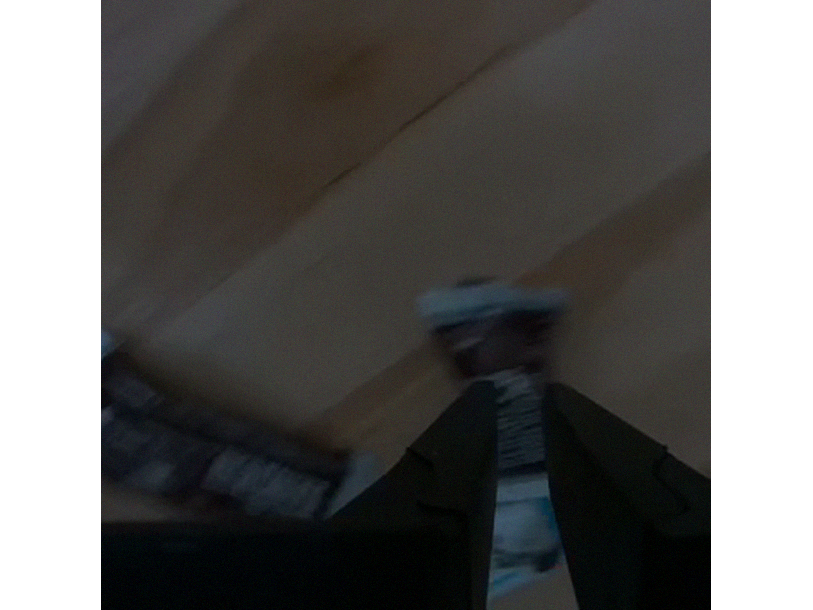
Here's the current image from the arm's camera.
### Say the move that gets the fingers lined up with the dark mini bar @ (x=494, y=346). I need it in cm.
0.5 centimeters left, then 0.1 centimeters up

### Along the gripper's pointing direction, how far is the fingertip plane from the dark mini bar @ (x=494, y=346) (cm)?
About 2.6 centimeters

